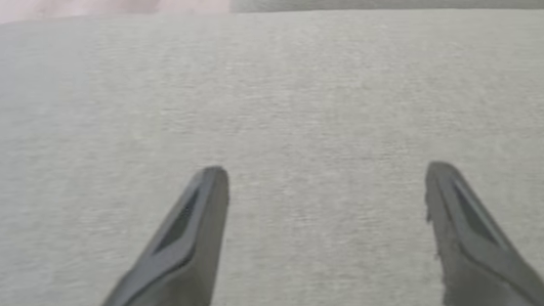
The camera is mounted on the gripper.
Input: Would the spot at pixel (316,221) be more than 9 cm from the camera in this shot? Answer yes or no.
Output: yes
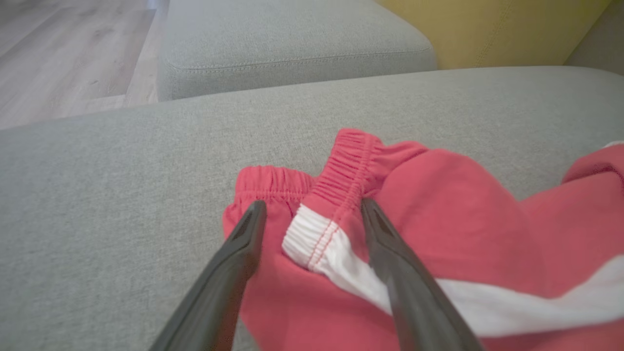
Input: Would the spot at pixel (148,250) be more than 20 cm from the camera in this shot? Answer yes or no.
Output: no
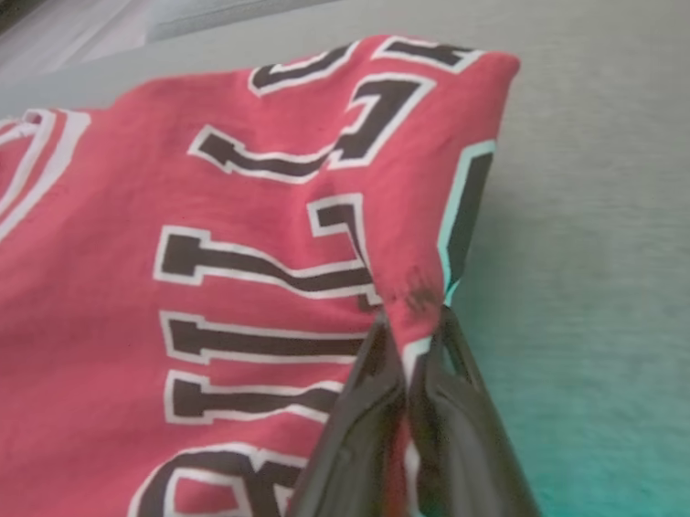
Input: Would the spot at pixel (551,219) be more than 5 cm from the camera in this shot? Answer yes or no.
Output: yes
